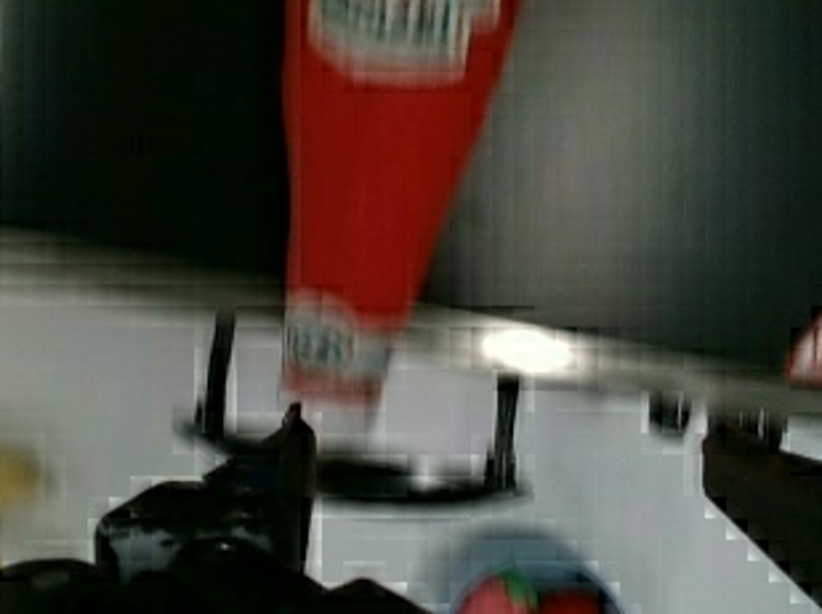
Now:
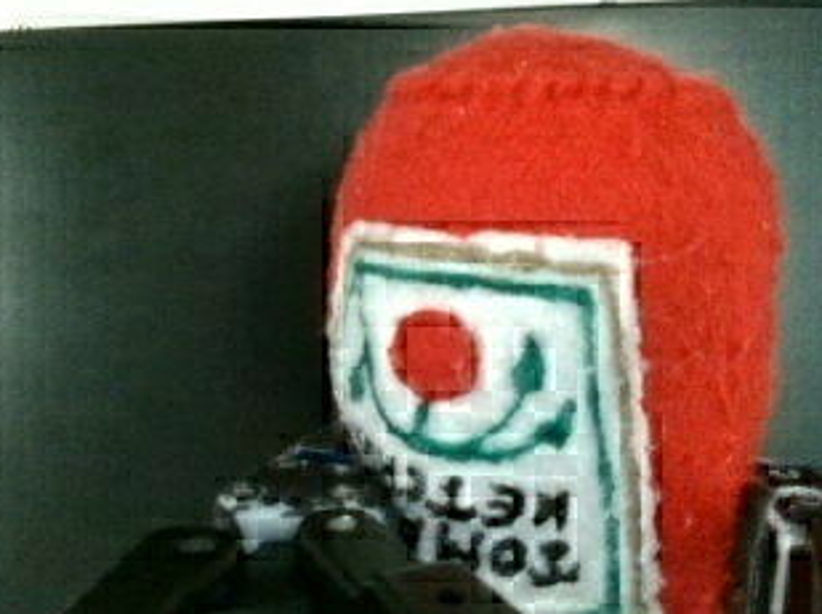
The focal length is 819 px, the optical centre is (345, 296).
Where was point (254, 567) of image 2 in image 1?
on the gripper
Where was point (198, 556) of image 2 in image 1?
on the gripper
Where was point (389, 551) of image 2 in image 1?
on the gripper
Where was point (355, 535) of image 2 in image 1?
on the gripper
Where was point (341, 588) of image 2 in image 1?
on the gripper
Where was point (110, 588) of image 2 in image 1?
on the gripper
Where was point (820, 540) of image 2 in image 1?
on the gripper
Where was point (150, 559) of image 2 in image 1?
on the gripper
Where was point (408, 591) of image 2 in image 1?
on the gripper
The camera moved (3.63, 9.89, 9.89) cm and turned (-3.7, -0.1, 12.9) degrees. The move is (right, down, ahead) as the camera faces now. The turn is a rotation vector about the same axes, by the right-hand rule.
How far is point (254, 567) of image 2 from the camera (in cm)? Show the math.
Same point in image 1: it moves with the camera, so can't triangulate
Depth ≈ 10.6 cm
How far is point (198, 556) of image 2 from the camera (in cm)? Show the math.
Same point in image 1: it moves with the camera, so can't triangulate
Depth ≈ 9.9 cm
